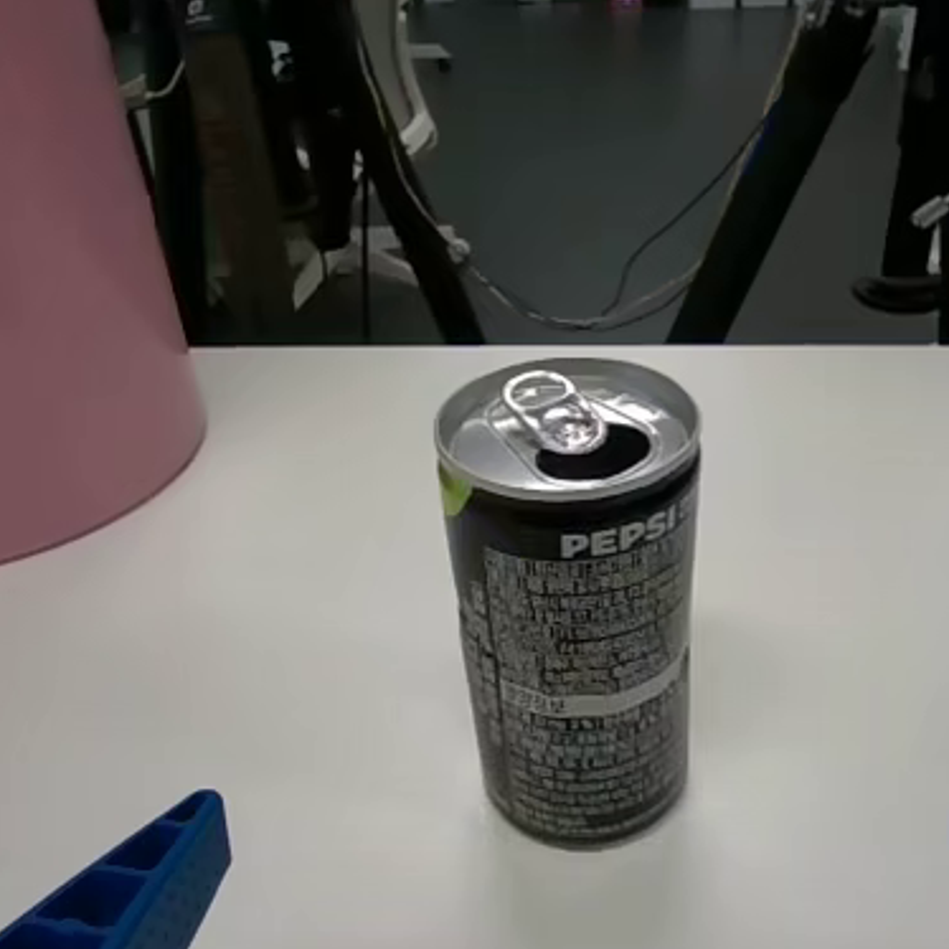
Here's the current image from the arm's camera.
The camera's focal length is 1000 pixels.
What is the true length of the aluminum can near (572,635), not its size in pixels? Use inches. About 4.5 in.
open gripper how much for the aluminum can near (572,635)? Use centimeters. Close to 4.9 cm.
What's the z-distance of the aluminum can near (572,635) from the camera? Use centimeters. Maybe 19.5 cm.
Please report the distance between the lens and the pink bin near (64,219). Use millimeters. It's 298 mm away.
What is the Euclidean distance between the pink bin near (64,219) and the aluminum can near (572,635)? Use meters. Estimated: 0.219 m.
